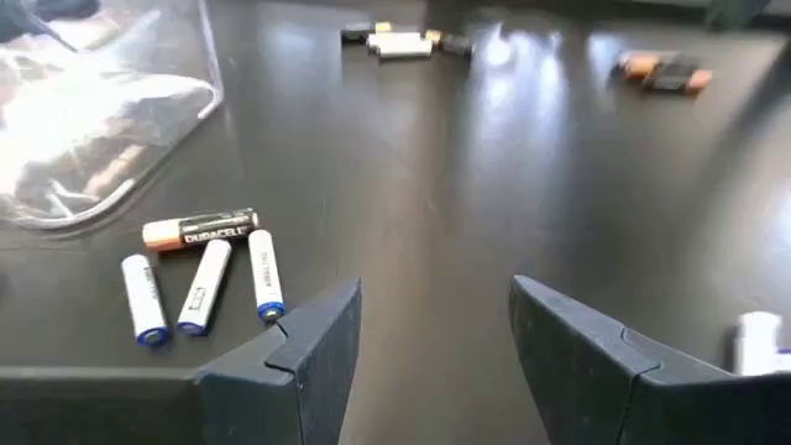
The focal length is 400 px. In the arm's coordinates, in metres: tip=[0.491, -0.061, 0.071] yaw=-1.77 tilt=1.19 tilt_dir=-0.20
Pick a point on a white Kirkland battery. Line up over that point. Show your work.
White Kirkland battery: at (270, 307)
Spot straight below the gripper: (424, 393)
Error right in the picture ~ -0.062 m
Error up in the picture ~ 0.030 m
Picture right, in the arm's axes = (cos(yaw), sin(yaw)) = (cos(-1.77), sin(-1.77)) = (-0.198, -0.980)
Picture up, in the arm's axes = (-sin(yaw), cos(yaw)) = (0.980, -0.198)
Move = error right * picture right + error up * picture up = -0.062 * (-0.198, -0.980) + 0.030 * (0.980, -0.198) = (0.042, 0.055) m
Goal = tip + move = (0.491, -0.061) + (0.042, 0.055) = (0.533, -0.006) m
Length of the move = sqrt(0.042**2 + 0.055**2) = 0.069 m
Lined up already (within 0.02 m)? 0.069 >= 0.02, so no
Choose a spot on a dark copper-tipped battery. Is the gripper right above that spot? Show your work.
Dark copper-tipped battery: at (182, 233)
Spot straight below the gripper: (424, 393)
Error right in the picture ~ -0.110 m
Error up in the picture ~ 0.065 m
Picture right, in the arm's axes = (cos(yaw), sin(yaw)) = (cos(-1.77), sin(-1.77)) = (-0.198, -0.980)
Picture up, in the arm's axes = (-sin(yaw), cos(yaw)) = (0.980, -0.198)
Move = error right * picture right + error up * picture up = -0.110 * (-0.198, -0.980) + 0.065 * (0.980, -0.198) = (0.085, 0.095) m
Goal = tip + move = (0.491, -0.061) + (0.085, 0.095) = (0.576, 0.034) m
Length of the move = sqrt(0.085**2 + 0.095**2) = 0.127 m
Lined up (within 0.02 m)? 0.127 >= 0.02, so no
